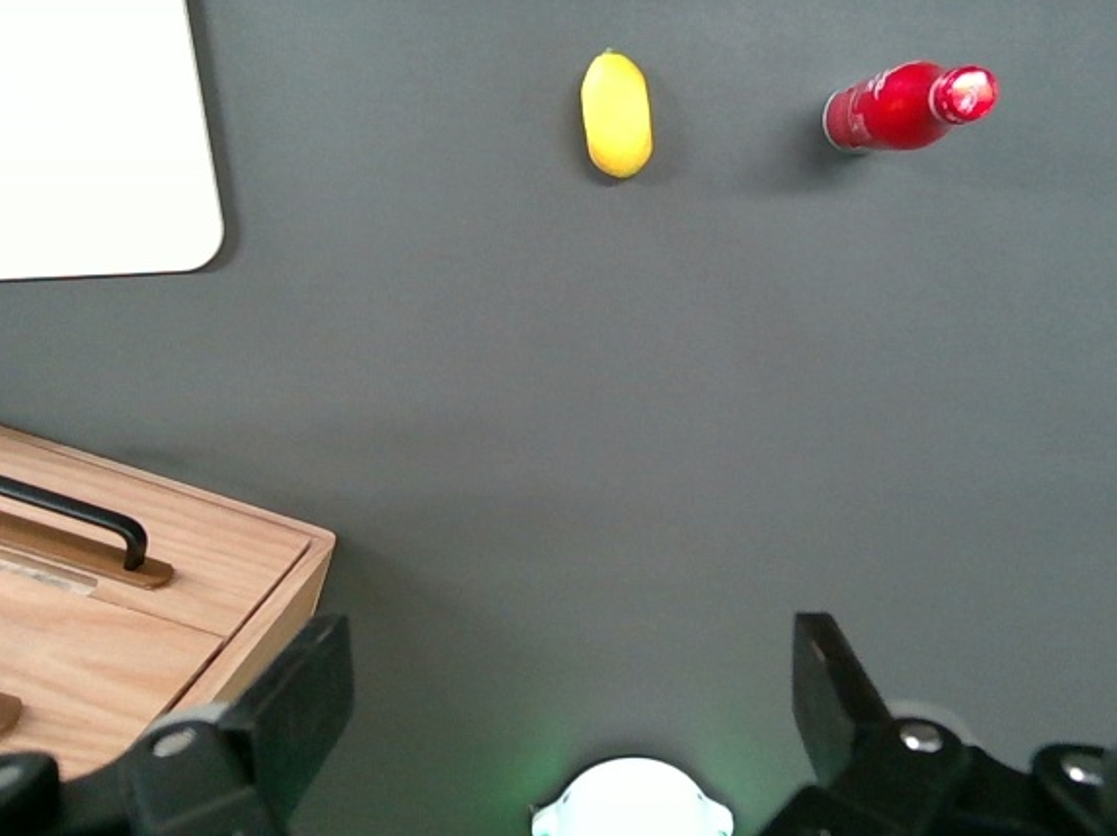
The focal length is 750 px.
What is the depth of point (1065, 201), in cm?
56.9
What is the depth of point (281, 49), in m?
0.54
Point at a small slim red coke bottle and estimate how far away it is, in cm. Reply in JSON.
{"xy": [907, 106], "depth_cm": 41.3}
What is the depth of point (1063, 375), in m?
0.60
